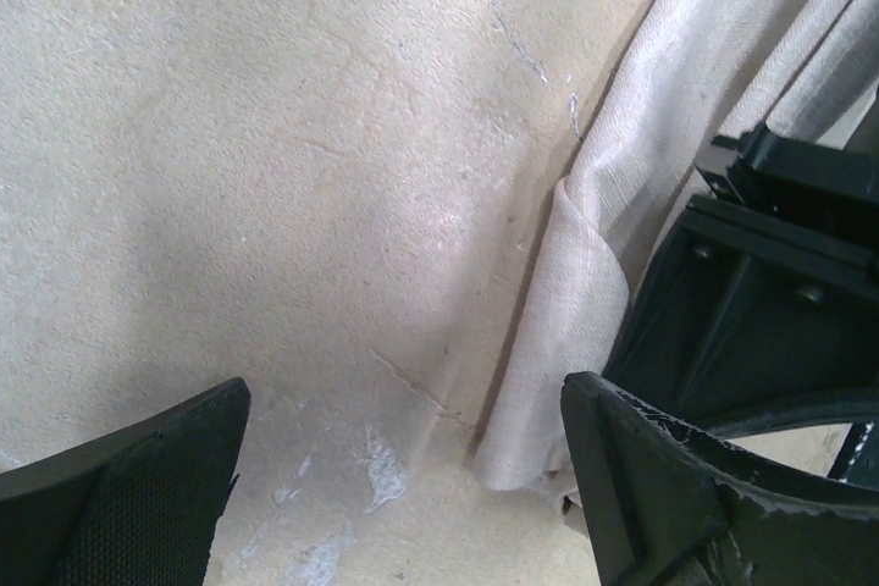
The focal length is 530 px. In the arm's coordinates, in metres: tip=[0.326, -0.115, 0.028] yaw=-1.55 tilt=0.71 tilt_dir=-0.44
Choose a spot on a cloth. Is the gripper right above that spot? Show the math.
Cloth: pixel (731, 61)
Spot straight below the gripper: (391, 363)
Offset right in the image ≈ 0.132 m
Offset up in the image ≈ 0.102 m
Image right, in the arm's axes = (cos(yaw), sin(yaw)) = (cos(-1.55), sin(-1.55)) = (0.021, -1.000)
Image up, in the arm's axes = (-sin(yaw), cos(yaw)) = (1.000, 0.021)
Move = offset right × image right + offset up × image up = 0.132 × (0.021, -1.000) + 0.102 × (1.000, 0.021) = (0.105, -0.130) m
New position = tip + move = (0.326, -0.115) + (0.105, -0.130) = (0.431, -0.245) m
Distance to move = √(0.105² + (-0.130)²) = 0.167 m
Lined up (within 0.02 m)? 0.167 ≥ 0.02, so no
